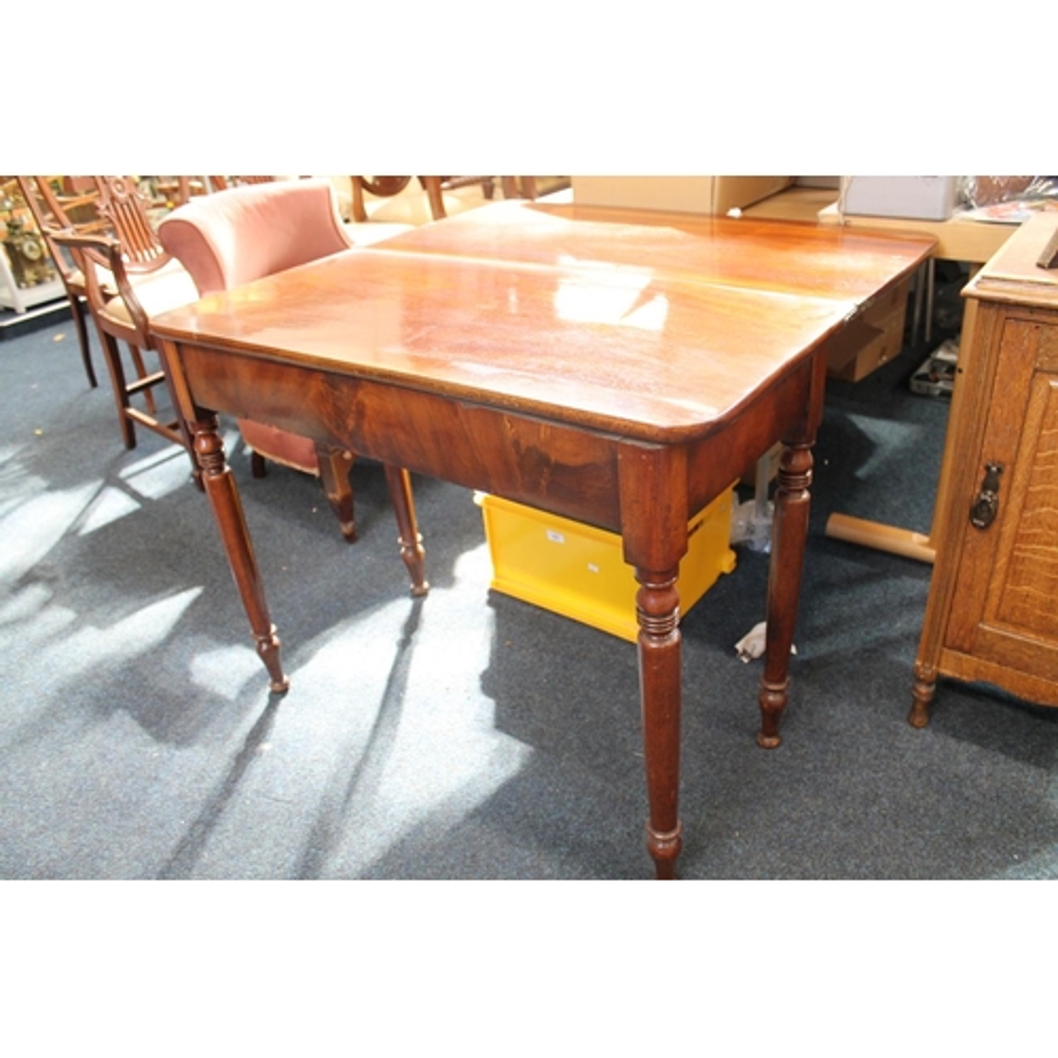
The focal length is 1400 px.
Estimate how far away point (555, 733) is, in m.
2.667
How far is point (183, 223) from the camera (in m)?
2.857
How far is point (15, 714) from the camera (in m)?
2.831
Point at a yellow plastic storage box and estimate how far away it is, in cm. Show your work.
Location: (593, 561)
Opposite edges: (491, 557), (733, 568)
Span in pixels = sqrt((733 - 491)**2 + (568 - 557)**2) = 242 px
True span ~ 50.8 cm
Depth = focal length * true span / span in pixels = 1400 * 50.8 / 242 = 293.9 cm
